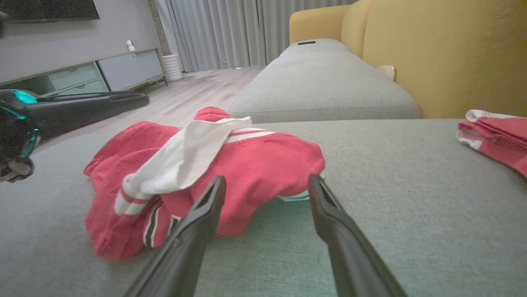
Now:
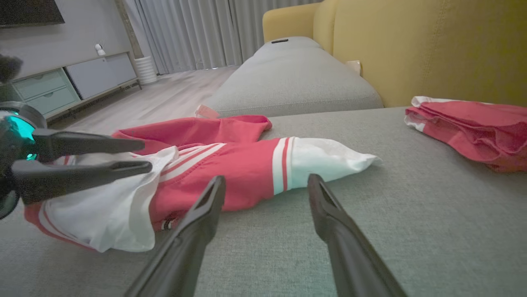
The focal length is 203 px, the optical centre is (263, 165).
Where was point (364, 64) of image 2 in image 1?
[398, 70]
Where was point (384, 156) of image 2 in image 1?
[437, 176]
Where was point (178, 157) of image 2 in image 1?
moved
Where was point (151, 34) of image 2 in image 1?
[179, 33]
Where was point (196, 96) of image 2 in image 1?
[219, 95]
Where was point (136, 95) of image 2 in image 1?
[161, 91]
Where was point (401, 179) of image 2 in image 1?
[460, 205]
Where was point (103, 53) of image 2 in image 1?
[133, 49]
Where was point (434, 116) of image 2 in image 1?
[496, 133]
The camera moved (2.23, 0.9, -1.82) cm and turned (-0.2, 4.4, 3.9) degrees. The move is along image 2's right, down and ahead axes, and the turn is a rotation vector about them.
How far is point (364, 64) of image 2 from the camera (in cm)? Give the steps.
Match in image 1: (398, 70)
Lens distortion: small
With the camera's turn undone = (398, 70) rotated by (0.2, -4.4, -3.9) degrees = (370, 65)
Disparity in x = 370 − 364 = 6 px, too small to triangulate
Depth by eye ≈ 76.0 cm
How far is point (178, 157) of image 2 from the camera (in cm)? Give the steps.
Match in image 1: it moved, so can't triangulate
Depth by eye ≈ 20.8 cm
